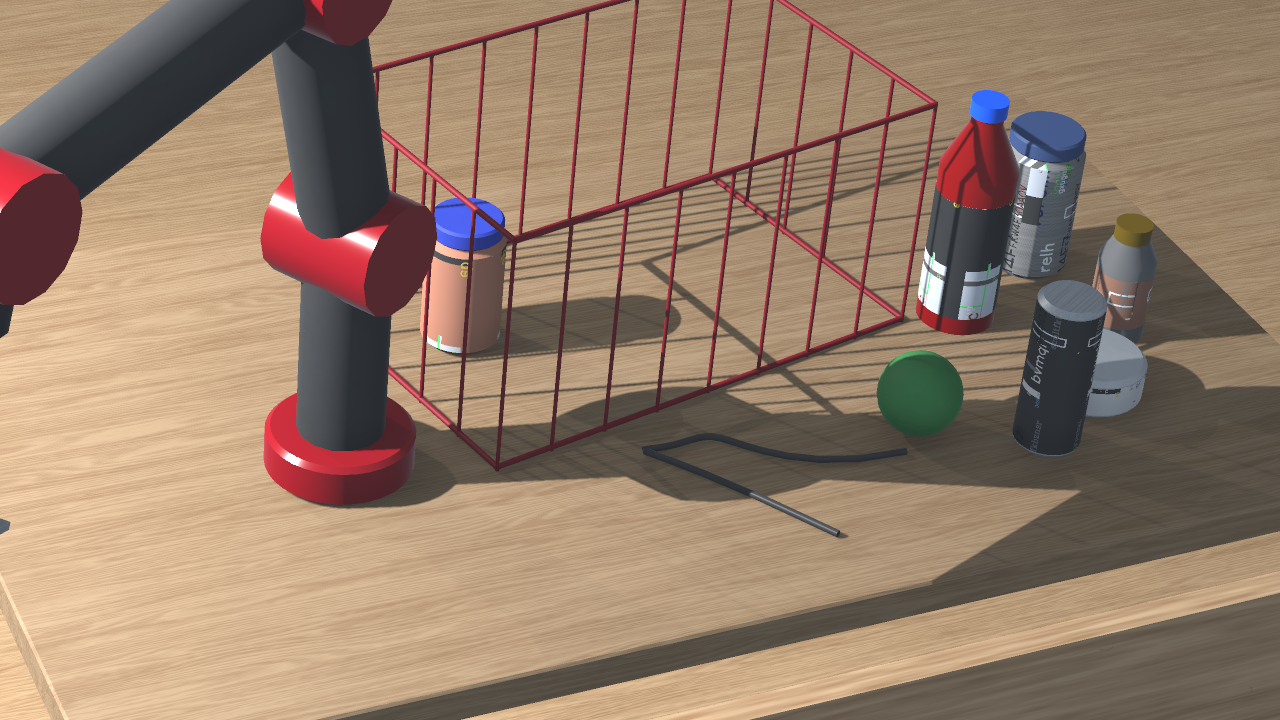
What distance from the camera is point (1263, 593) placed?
7.015ft

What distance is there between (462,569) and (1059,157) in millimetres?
649

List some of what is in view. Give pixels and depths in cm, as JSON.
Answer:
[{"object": "jar", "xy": [1044, 192], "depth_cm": 268.4}]

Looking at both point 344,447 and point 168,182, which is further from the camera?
point 168,182

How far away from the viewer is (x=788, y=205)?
2.75 m

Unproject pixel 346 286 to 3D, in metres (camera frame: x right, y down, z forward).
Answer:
(-0.205, -0.051, 2.292)

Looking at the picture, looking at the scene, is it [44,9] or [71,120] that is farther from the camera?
[44,9]

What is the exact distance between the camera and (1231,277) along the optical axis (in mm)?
4456

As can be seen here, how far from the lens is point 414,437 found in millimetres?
2422

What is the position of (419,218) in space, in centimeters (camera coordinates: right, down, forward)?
(-15.5, -10.0, 230.9)

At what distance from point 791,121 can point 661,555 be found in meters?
2.38

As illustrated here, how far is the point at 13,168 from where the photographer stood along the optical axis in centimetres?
193.4

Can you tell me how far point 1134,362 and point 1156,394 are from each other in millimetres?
44

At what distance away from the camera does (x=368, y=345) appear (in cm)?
235.0

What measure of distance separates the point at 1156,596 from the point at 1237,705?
1.68 m

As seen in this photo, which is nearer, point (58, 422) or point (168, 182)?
point (58, 422)

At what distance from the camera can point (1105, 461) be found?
8.302 ft

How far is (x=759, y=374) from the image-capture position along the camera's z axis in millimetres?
2587
